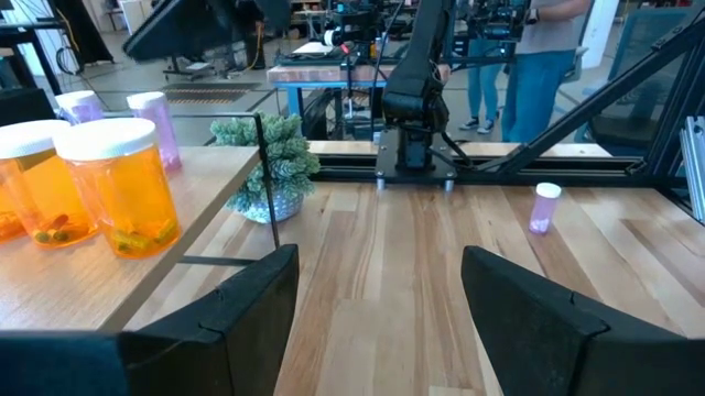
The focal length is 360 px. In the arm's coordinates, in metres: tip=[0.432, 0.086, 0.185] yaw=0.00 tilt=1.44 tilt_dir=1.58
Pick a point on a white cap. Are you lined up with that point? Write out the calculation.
White cap: pixel (111, 138)
Spot straight below the gripper: below the picture
Error right in the picture ~ -0.131 m
Error up in the picture ~ 0.082 m
Picture right, in the arm's axes = (cos(yaw), sin(yaw)) = (cos(0.00), sin(0.00)) = (1.000, 0.000)
Picture up, in the arm's axes = (-sin(yaw), cos(yaw)) = (0.000, 1.000)
Move = error right * picture right + error up * picture up = -0.131 * (1.000, 0.000) + 0.082 * (0.000, 1.000) = (-0.131, 0.082) m
Goal = tip + move = (0.432, 0.086) + (-0.131, 0.082) = (0.301, 0.168) m
Length of the move = sqrt((-0.131)**2 + 0.082**2) = 0.155 m
Lined up (within 0.02 m)? 0.155 >= 0.02, so no
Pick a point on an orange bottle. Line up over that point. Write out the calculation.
Orange bottle: pixel (40, 190)
Spot straight below the gripper: below the picture
Error right in the picture ~ -0.189 m
Error up in the picture ~ 0.090 m
Picture right, in the arm's axes = (cos(yaw), sin(yaw)) = (cos(0.00), sin(0.00)) = (1.000, 0.000)
Picture up, in the arm's axes = (-sin(yaw), cos(yaw)) = (0.000, 1.000)
Move = error right * picture right + error up * picture up = -0.189 * (1.000, 0.000) + 0.090 * (0.000, 1.000) = (-0.189, 0.090) m
Goal = tip + move = (0.432, 0.086) + (-0.189, 0.090) = (0.243, 0.176) m
Length of the move = sqrt((-0.189)**2 + 0.090**2) = 0.209 m
Lined up already (within 0.02 m)? 0.209 >= 0.02, so no
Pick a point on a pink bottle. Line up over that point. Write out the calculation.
Pink bottle: pixel (546, 188)
Spot straight below the gripper: below the picture
Error right in the picture ~ 0.214 m
Error up in the picture ~ 0.300 m
Picture right, in the arm's axes = (cos(yaw), sin(yaw)) = (cos(0.00), sin(0.00)) = (1.000, 0.000)
Picture up, in the arm's axes = (-sin(yaw), cos(yaw)) = (0.000, 1.000)
Move = error right * picture right + error up * picture up = 0.214 * (1.000, 0.000) + 0.300 * (0.000, 1.000) = (0.214, 0.300) m
Goal = tip + move = (0.432, 0.086) + (0.214, 0.300) = (0.646, 0.386) m
Length of the move = sqrt(0.214**2 + 0.300**2) = 0.369 m
Lined up already (within 0.02 m)? 0.369 >= 0.02, so no
